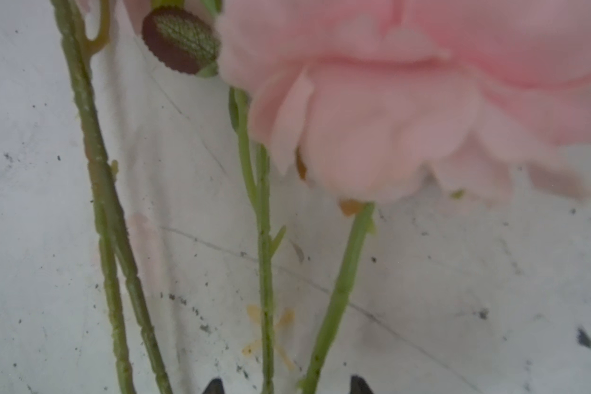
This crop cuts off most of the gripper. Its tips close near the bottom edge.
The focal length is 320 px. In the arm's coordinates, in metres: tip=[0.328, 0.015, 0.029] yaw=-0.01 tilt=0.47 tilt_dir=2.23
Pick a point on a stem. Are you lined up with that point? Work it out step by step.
Stem: pixel (337, 307)
Spot straight below the gripper: (306, 354)
Gap right in the image ≈ 0.011 m
Gap up in the image ≈ 0.018 m
Image right, in the arm's axes = (cos(yaw), sin(yaw)) = (cos(-0.01), sin(-0.01)) = (1.000, -0.010)
Image up, in the arm's axes = (-sin(yaw), cos(yaw)) = (0.010, 1.000)
Move = gap right * image right + gap up * image up = 0.011 * (1.000, -0.010) + 0.018 * (0.010, 1.000) = (0.011, 0.018) m
Target = tip + move = (0.328, 0.015) + (0.011, 0.018) = (0.339, 0.033) m
Length of the move = sqrt(0.011^2 + 0.018^2) = 0.021 m
Lined up (within 0.02 m)? 0.021 >= 0.02, so no
